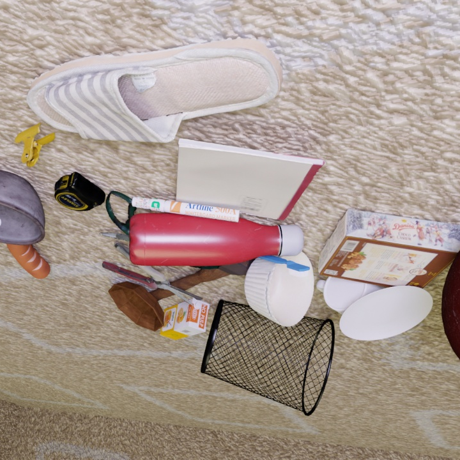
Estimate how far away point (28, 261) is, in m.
1.04
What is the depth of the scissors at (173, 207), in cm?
88.6
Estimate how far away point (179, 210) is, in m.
0.78
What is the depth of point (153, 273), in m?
1.02
